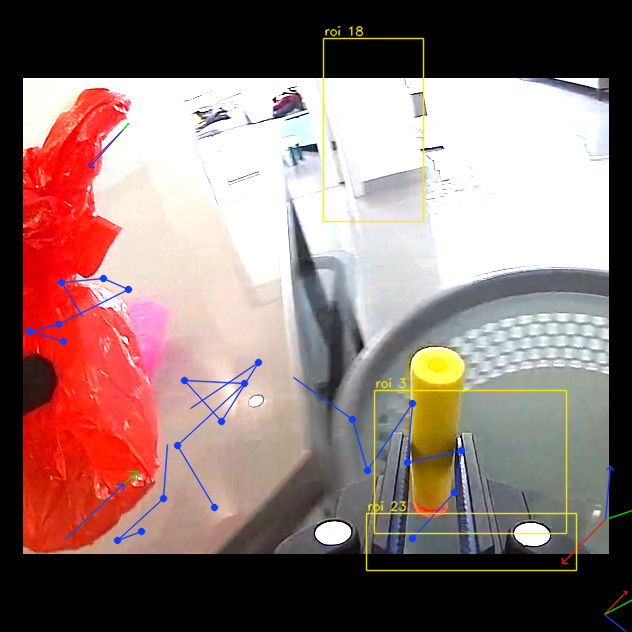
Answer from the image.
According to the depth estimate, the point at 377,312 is 155 cm from the camera.
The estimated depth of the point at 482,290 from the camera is 31 cm.
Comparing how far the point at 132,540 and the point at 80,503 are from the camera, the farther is the point at 132,540.
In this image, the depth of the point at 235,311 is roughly 32 cm.
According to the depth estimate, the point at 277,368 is 26 cm from the camera.
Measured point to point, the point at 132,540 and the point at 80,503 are 6 cm apart.
